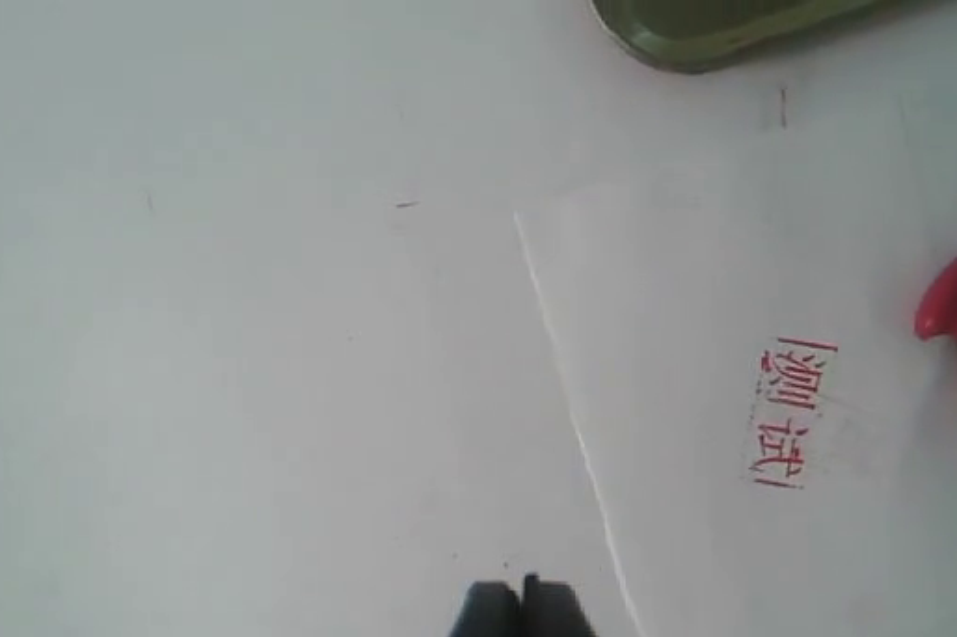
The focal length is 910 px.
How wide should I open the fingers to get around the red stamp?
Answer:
Just about 17 mm.
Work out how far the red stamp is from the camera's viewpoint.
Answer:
Somewhere near 247 mm.
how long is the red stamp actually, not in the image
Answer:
40 mm or so.
